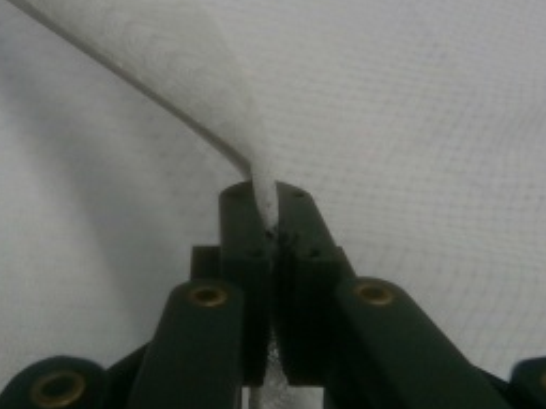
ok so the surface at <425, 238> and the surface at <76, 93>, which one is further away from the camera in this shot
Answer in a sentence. The surface at <425, 238> lies farther out.
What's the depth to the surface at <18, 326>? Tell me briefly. 11.8 cm from the camera.
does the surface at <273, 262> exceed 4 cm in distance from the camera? yes
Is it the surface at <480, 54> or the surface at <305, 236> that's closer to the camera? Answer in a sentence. The surface at <305, 236> is closer.
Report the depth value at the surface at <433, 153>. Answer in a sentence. It's 21.7 cm away.
